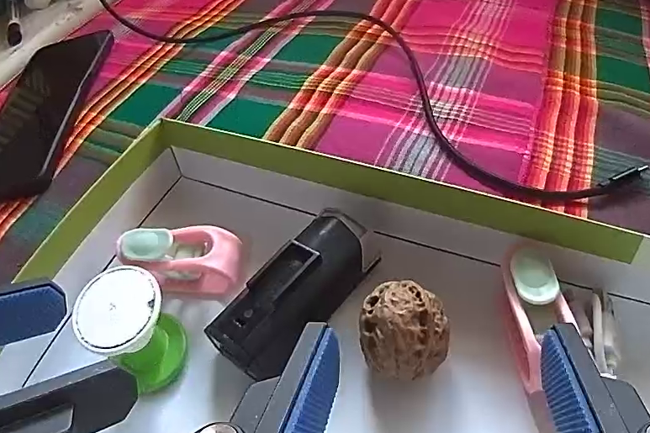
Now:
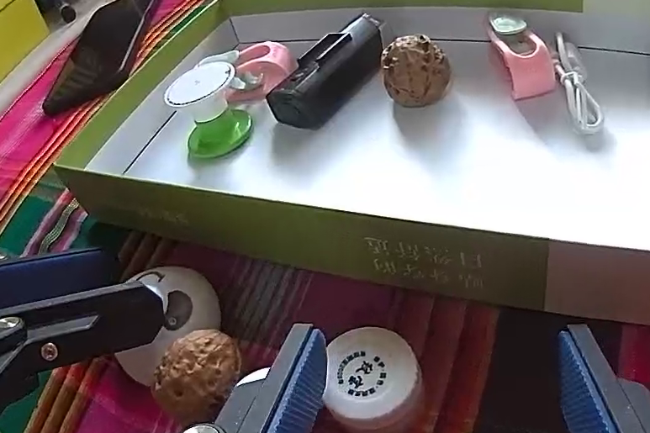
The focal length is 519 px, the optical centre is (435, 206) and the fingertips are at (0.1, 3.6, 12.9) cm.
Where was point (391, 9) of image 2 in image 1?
[379, 205]
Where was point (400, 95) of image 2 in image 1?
[381, 373]
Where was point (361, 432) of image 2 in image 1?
out of view
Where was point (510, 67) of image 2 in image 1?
[529, 353]
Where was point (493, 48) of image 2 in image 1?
[506, 298]
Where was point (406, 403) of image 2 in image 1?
out of view
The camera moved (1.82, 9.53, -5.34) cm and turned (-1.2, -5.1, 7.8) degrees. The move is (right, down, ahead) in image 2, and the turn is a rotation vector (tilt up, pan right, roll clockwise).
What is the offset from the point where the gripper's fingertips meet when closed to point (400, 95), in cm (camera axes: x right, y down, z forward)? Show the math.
In image 1: (381, 373)
Lens distortion: small
Without the rotation = (381, 373) rotated by (1.2, 5.1, -7.8) degrees = (450, 363)
Shift in y = 363 - 95 = 268 px
Pixels from centre = 363 - 206 = 157 px
Depth = (focal length × move down - pixels from centre × move ahead) / shift = (519 × 9.53 - 157 × (-5.34)) / 268 = (4946.07 - (-838.38)) / 268 = 5784.45 / 268 = 21.6 cm
Right of the camera = (x - centre x) × depth / focal length = (400 - 435) × 21.6 / 519 = -1.5 cm
Down from the camera = (y - centre y) × depth / focal length = (95 - 206) × 21.6 / 519 = -4.6 cm
From the fingertips = (right, down, depth) - fingertips = (-1.5, -4.6, 21.6) - (0.1, 3.6, 12.9) = (-1.6, -8.2, 8.7) cm
Between the fingers? no
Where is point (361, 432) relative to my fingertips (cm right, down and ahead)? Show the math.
In image 1: out of view, so can't triangulate
Estimated depth ≈ 12.0 cm
Right of the camera ≈ -1.8 cm
Down from the camera ≈ 5.6 cm
From the fingertips = (right, down, depth) - fingertips = (-1.8, 5.6, 12.0) - (0.1, 3.6, 12.9) = (-1.9, 2.0, -0.9) cm
Between the fingers? maybe
